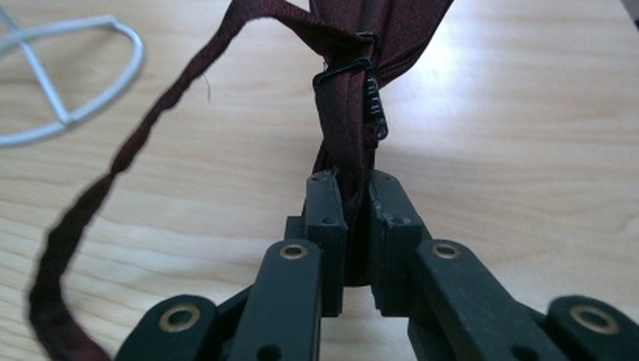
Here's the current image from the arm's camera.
Q1. Can you tell me which is farther away, the surface at (55,204) or the surface at (185,22)?
A1. The surface at (185,22)

Q2. Can you tell me which is farther away, the surface at (156,64) or the surface at (428,333)?
A2. The surface at (156,64)

Q3. Can you tell me which is farther away, the surface at (193,89) or the surface at (625,151)?
A3. The surface at (193,89)

Q4. Work out how far the surface at (596,58) is from the camera's viewpoint.
A4. 21.7 centimetres

Q5. How far would I have to move to get from the surface at (193,89) to the surface at (185,22) in a straight line?
A5. 8.9 centimetres

Q6. Could you tell me how far apart the surface at (428,333) and the surface at (596,58) really are?
A6. 24.2 centimetres

